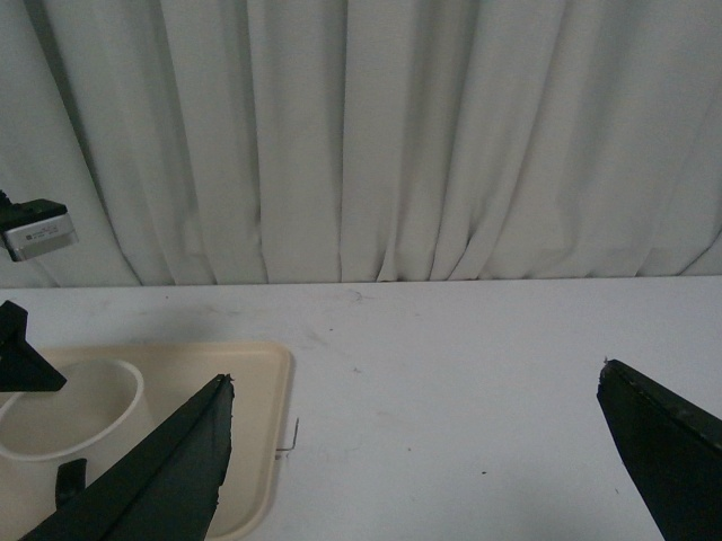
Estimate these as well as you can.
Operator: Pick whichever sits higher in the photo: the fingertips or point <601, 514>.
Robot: the fingertips
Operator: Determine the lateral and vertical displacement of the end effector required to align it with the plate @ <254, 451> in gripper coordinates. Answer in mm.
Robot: left 102 mm / down 257 mm
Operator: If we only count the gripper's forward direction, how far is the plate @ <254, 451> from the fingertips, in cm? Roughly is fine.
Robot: 18 cm
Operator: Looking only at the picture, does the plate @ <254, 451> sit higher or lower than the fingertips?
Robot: lower
